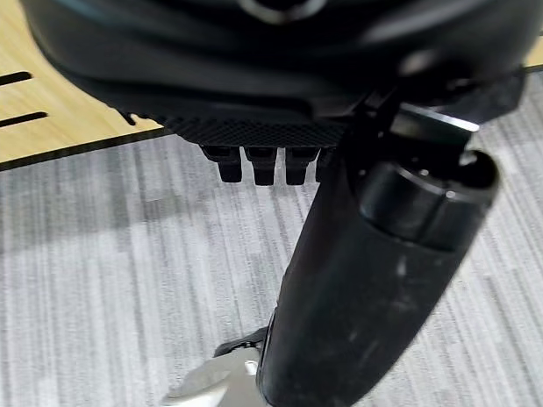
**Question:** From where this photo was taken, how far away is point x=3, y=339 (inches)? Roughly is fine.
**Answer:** The camera is 25 inches from point x=3, y=339.

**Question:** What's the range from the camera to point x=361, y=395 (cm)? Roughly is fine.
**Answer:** The camera is 8 centimetres from point x=361, y=395.

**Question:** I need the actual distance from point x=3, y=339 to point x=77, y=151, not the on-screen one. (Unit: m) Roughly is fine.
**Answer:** ~0.48 metres

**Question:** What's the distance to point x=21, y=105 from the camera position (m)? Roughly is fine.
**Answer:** That's 0.50 metres.

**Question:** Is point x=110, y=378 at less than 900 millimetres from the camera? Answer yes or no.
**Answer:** Yes

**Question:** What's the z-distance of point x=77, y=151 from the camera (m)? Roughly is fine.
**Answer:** Depth: 0.74 metres.

